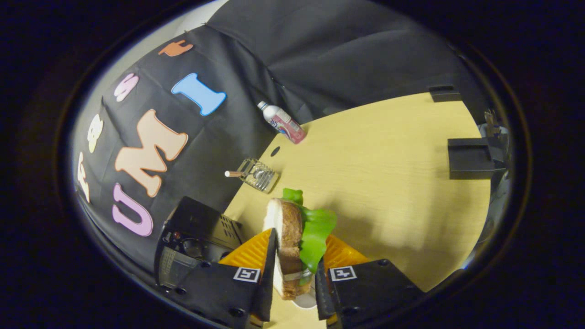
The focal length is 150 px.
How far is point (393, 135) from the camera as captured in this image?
0.249 m

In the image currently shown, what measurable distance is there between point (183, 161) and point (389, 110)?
0.770m

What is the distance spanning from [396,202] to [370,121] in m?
0.245

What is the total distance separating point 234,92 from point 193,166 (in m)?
0.460

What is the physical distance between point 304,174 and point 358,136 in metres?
0.161

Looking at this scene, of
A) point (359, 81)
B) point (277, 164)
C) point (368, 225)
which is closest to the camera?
point (368, 225)

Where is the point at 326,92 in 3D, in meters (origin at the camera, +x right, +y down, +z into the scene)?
(0.169, -0.498, 0.712)

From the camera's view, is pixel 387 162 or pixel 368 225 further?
pixel 387 162

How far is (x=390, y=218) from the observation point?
164 millimetres

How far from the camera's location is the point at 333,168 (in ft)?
0.965

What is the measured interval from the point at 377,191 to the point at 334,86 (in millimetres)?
707

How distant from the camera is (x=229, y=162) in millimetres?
644

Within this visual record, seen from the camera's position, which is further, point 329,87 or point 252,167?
point 329,87

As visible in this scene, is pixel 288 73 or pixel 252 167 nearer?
pixel 252 167

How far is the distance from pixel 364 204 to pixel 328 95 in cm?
75.5

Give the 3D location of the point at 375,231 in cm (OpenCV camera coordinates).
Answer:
(10.7, 9.5, 16.5)

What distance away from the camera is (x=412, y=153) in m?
0.200

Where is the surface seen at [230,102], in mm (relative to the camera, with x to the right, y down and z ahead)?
(-325, -388, 617)

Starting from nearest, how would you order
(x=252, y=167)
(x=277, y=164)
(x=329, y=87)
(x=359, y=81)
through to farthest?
(x=252, y=167) < (x=277, y=164) < (x=359, y=81) < (x=329, y=87)

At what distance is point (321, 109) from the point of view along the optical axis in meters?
0.853

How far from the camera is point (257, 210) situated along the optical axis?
378 millimetres

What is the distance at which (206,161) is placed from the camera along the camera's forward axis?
0.582 m

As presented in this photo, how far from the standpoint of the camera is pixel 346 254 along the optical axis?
8.8 centimetres
